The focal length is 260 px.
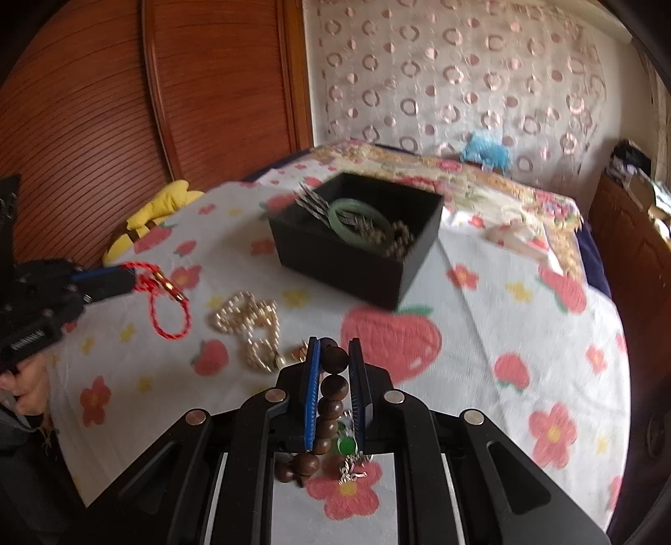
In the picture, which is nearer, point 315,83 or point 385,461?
point 385,461

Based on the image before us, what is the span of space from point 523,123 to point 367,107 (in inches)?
48.71

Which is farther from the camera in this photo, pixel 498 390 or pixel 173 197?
pixel 173 197

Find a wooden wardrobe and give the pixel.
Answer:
(126, 105)

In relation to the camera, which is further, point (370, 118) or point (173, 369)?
point (370, 118)

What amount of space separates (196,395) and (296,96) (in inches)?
56.06

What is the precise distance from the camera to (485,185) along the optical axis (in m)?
0.99

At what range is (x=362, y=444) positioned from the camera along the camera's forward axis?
0.219ft

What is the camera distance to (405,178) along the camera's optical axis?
1.06 meters

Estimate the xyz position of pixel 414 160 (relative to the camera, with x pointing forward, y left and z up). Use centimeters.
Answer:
(119.6, -41.9, 63.7)

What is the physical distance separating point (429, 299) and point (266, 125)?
1.20 m

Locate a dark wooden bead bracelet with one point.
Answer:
(334, 361)

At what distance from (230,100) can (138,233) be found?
2.286ft

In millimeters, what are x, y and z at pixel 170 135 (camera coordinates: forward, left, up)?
(659, 574, 516)

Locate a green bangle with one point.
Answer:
(348, 214)

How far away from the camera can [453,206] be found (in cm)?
87.0

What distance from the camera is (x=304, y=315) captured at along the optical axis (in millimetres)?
213

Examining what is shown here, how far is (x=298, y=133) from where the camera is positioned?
49.20 inches

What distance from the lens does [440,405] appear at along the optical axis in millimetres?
150

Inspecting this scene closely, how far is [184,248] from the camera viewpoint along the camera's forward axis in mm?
302
